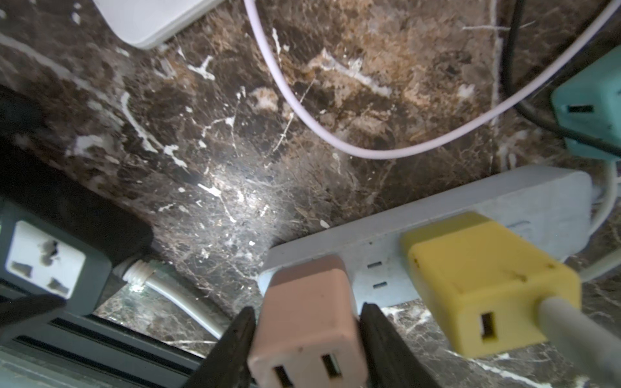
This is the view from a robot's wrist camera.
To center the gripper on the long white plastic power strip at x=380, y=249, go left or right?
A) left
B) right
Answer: B
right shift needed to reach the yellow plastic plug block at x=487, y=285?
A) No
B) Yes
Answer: B
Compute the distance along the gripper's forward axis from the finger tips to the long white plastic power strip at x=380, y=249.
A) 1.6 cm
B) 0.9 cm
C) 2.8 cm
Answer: C
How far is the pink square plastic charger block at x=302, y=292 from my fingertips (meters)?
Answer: 0.011 m.
